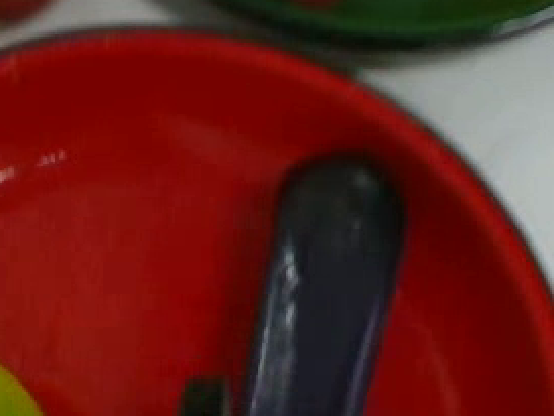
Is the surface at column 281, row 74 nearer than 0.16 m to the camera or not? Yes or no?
no
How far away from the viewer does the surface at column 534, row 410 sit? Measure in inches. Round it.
13 in
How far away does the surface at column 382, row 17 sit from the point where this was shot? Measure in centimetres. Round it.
39 cm
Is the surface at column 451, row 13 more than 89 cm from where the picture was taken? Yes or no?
no
